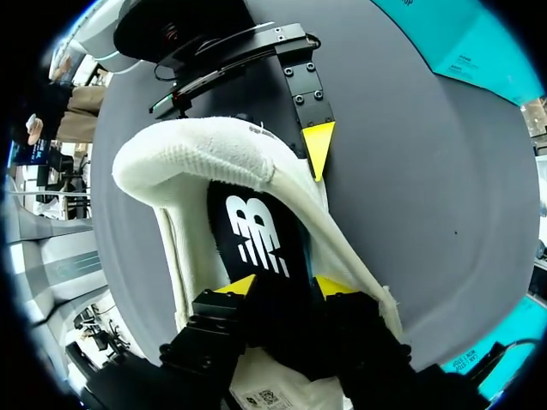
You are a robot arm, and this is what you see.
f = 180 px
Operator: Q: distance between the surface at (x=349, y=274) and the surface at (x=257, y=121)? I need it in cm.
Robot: 13.9 centimeters
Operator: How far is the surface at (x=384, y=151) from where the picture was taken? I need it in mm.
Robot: 122 millimeters
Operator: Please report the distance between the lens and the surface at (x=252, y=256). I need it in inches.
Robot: 4.2 inches
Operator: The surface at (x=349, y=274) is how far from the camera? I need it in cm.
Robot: 7.7 centimeters
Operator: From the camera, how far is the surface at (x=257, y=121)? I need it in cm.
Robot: 14.8 centimeters
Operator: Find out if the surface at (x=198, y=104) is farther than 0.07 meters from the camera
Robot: yes
